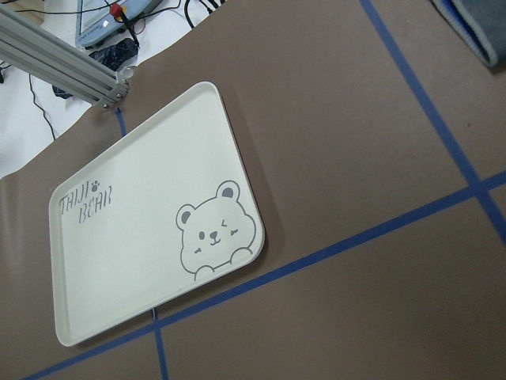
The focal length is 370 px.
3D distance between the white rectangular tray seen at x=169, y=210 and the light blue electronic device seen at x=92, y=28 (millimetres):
633
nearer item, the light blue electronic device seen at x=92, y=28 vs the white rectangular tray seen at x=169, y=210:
white rectangular tray
